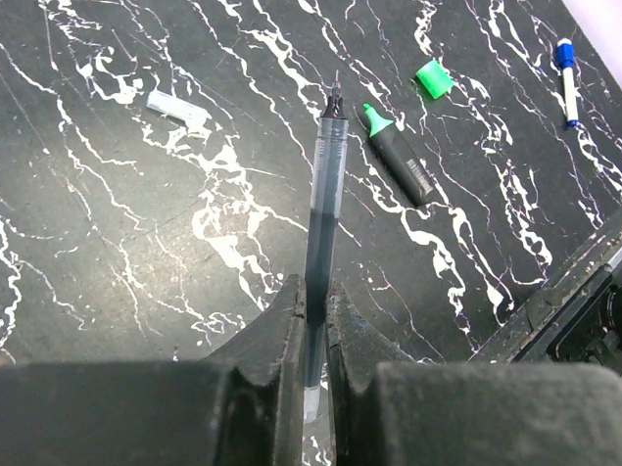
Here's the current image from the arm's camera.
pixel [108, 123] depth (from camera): 30 cm.
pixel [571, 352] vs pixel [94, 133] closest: Pixel [94, 133].
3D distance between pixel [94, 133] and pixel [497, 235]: 34 cm.
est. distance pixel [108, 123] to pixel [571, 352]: 43 cm.
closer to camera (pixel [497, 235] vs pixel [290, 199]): Pixel [290, 199].
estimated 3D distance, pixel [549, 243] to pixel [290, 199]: 27 cm.
